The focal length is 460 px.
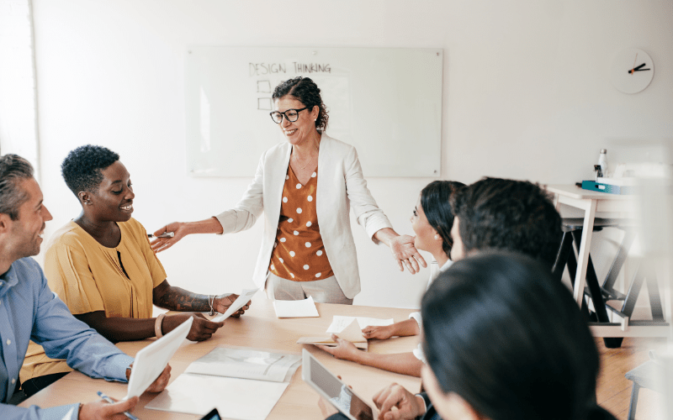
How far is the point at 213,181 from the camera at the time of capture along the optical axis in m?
3.51

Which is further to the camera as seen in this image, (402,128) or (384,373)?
(402,128)

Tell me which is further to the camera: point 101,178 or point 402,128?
point 402,128

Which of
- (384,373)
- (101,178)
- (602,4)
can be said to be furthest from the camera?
(602,4)

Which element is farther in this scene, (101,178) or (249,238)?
(249,238)

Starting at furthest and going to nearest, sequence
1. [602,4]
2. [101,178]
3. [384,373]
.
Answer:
1. [602,4]
2. [101,178]
3. [384,373]

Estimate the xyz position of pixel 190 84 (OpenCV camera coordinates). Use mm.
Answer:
(-1081, -931, 3391)

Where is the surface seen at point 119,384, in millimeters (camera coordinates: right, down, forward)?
(-593, 478, 1254)

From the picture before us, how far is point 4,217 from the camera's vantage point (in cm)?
116

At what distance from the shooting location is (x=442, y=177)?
3.46 meters

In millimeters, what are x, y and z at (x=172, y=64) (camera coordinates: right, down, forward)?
(-1223, -1085, 3404)

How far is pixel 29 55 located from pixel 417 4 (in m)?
2.86

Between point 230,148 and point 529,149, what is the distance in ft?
7.37

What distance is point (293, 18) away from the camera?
332cm

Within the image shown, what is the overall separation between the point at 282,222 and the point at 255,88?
4.93ft

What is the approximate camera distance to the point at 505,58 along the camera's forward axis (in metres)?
3.35

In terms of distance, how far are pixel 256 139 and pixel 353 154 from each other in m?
1.41

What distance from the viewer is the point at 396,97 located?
3367 mm

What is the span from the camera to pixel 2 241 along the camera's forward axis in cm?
117

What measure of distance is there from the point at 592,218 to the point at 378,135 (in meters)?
1.54

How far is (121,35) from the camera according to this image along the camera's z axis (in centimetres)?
339

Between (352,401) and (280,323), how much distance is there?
26.1 inches

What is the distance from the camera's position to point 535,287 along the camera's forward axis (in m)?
0.50
